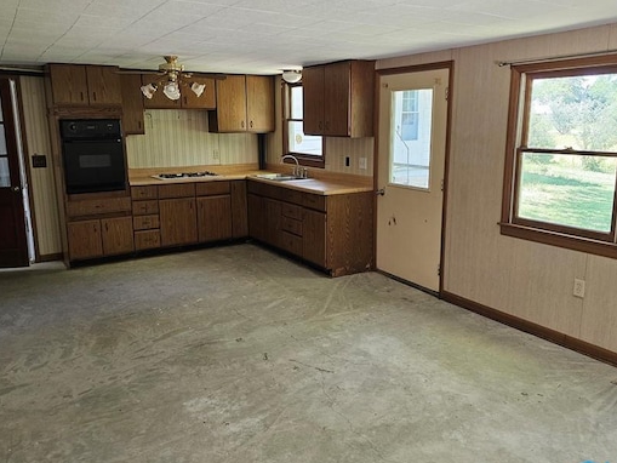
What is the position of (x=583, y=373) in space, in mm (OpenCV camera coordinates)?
(1727, 893, 3197)

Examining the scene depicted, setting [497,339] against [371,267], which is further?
[371,267]

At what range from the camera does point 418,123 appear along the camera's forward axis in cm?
464

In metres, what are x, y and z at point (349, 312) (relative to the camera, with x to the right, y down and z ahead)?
(0.35, 0.68, 4.28)

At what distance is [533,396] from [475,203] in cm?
171

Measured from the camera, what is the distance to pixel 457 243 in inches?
172

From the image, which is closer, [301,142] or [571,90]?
[571,90]

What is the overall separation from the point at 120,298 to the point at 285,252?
2.07 m

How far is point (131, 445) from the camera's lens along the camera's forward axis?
2.54 metres

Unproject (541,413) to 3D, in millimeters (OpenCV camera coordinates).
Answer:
(1264, 990, 2767)

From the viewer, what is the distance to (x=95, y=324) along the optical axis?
4.04m

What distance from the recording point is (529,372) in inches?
127

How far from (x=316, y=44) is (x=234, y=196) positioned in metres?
2.92

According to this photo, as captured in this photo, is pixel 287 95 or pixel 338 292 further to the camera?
pixel 287 95

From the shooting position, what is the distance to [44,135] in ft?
18.7

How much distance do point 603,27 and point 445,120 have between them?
140 cm

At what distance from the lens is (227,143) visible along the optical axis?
6988mm

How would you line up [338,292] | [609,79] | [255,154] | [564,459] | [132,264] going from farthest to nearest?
1. [255,154]
2. [132,264]
3. [338,292]
4. [609,79]
5. [564,459]

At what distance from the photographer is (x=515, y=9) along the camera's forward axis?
270 centimetres

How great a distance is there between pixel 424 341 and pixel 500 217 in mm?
1144

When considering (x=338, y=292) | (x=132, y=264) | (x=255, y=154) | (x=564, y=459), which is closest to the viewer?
(x=564, y=459)

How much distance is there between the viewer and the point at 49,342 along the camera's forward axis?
372 centimetres

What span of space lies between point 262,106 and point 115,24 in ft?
12.0
